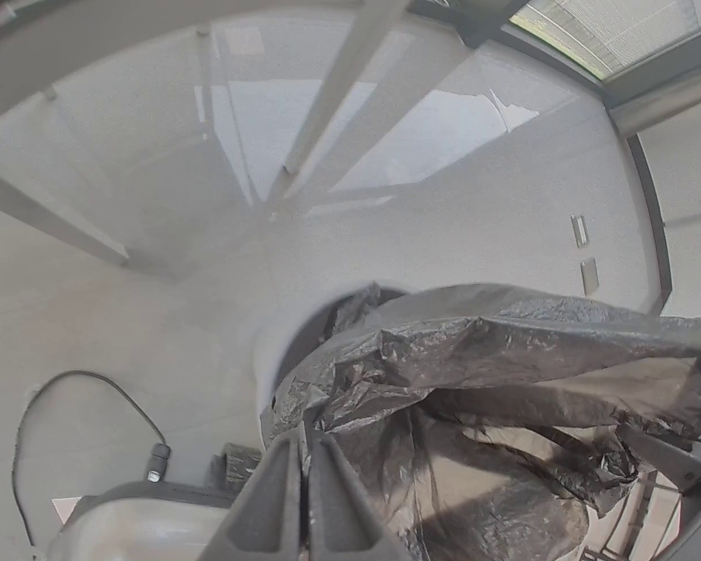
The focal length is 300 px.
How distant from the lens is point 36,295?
29.7 centimetres

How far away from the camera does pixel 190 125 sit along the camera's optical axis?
428mm

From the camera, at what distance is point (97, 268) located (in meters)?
0.348

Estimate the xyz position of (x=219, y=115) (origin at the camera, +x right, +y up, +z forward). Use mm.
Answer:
(-225, 300, 452)

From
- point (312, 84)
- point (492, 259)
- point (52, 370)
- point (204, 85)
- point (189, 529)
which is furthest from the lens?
point (492, 259)

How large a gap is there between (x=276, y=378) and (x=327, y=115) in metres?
0.320

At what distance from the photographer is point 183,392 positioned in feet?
1.293

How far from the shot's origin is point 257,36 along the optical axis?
495mm

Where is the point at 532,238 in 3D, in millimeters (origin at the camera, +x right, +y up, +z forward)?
(527, 120, 796)

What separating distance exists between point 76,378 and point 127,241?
0.772 ft

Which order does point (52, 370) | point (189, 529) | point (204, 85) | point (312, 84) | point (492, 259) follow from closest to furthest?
point (189, 529) < point (52, 370) < point (204, 85) < point (312, 84) < point (492, 259)

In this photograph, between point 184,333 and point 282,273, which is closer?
point 184,333

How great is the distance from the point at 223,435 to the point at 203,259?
0.951ft

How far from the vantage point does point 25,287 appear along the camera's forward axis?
288 millimetres

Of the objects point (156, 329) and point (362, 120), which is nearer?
point (156, 329)

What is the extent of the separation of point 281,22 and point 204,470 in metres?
0.919

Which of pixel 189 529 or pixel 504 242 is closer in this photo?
pixel 189 529

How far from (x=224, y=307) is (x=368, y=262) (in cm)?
27.1

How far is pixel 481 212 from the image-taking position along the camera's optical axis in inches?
27.69

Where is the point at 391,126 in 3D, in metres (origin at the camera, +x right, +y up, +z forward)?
(0.098, 0.335, 0.611)

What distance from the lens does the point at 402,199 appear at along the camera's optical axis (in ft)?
1.976

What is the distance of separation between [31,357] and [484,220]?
96.3 centimetres

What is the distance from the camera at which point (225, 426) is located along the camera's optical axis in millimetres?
418
